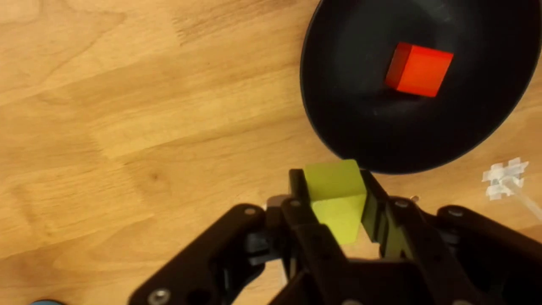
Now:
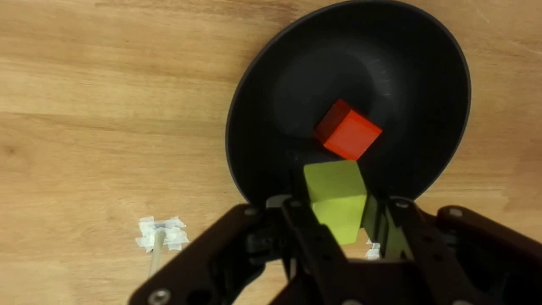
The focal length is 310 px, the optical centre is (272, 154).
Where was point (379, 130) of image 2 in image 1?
[450, 55]
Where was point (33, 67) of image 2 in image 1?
[153, 108]
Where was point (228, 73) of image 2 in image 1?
[290, 58]
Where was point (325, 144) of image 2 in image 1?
[398, 88]
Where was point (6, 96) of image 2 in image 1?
[142, 136]
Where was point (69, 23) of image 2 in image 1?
[167, 66]
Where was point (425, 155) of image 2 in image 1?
[509, 60]
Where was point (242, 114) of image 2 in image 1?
[313, 86]
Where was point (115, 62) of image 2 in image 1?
[204, 83]
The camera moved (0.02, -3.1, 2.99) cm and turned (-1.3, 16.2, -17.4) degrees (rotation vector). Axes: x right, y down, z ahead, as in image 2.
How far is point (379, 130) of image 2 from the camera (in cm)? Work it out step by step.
In image 1: (450, 55)
Lens distortion: small
Without the rotation = (450, 55) rotated by (1.3, -16.2, 17.4) degrees = (368, 99)
Parallax in y = 99 - 130 = -31 px
Pixels from centre = 99 - 154 = -55 px
Depth = (focal length × move down - pixels from centre × move ahead) / parallax = (310 × (-3.1) - (-55) × 2.99) / (-31) = (-961 - (-164.45)) / (-31) = -796.55 / (-31) = 25.7 cm
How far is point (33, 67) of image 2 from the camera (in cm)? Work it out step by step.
In image 1: (153, 108)
Lens distortion: small
Without the rotation = (153, 108) rotated by (1.3, -16.2, 17.4) degrees = (63, 39)
Parallax in x = 63 - 33 = 30 px
Pixels from centre = 63 - 272 = -209 px
Depth = (focal length × move right - pixels from centre × move ahead) / parallax = (310 × 0.02 - (-209) × 2.99) / 30 = (6.2 - (-624.91)) / 30 = 631.11 / 30 = 21.0 cm
